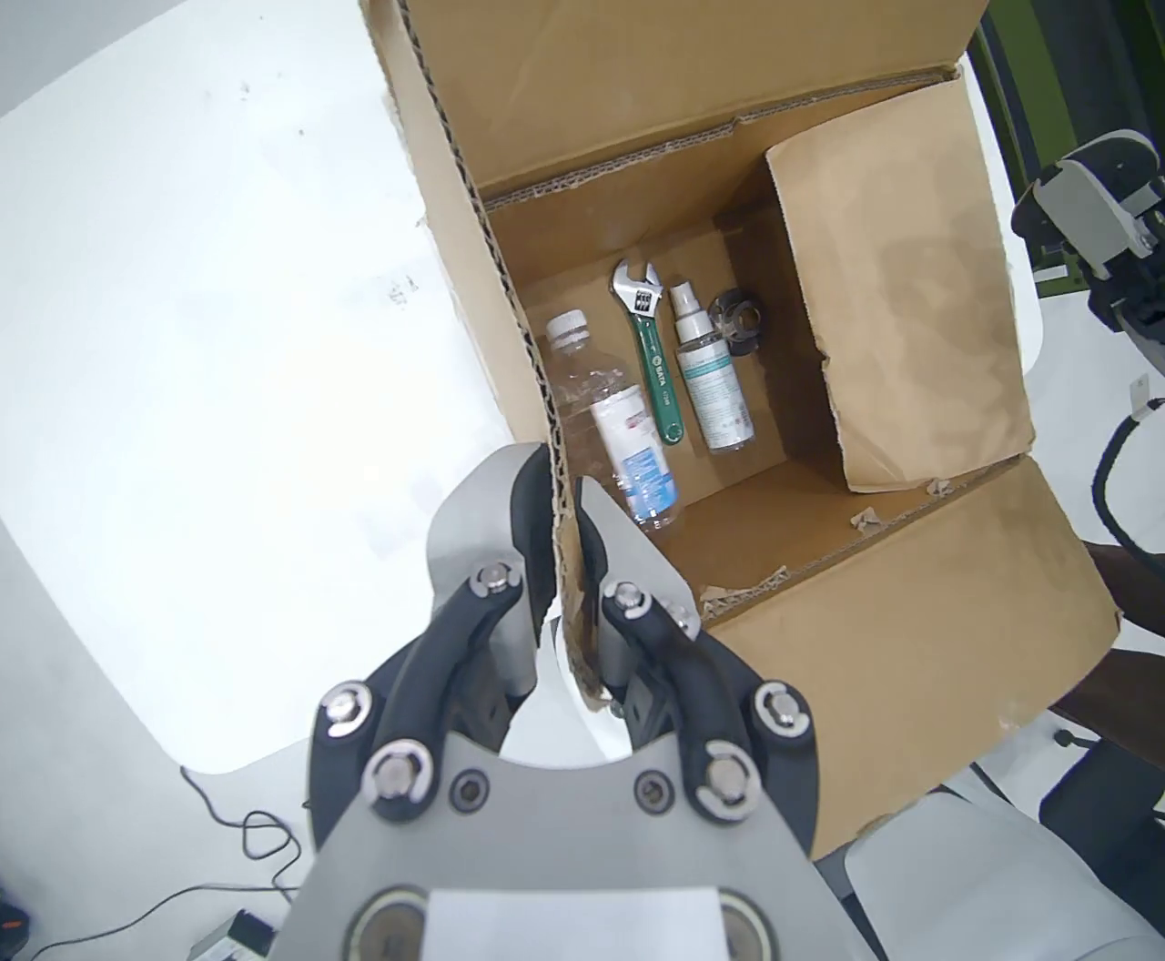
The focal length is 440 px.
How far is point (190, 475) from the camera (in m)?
0.338
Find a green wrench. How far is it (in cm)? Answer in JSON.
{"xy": [650, 348], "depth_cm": 33.4}
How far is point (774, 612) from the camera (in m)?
0.200
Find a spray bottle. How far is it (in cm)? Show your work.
Pixel: (712, 377)
Edge pixels: (679, 284), (734, 450)
Size in pixels = √((734 − 679)² + (450 − 284)²) = 175 px
True size ≈ 13.4 cm
Depth = focal length × true size ÷ size in pixels = 440 × 13.4 ÷ 175 = 33.7 cm
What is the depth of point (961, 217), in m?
0.217
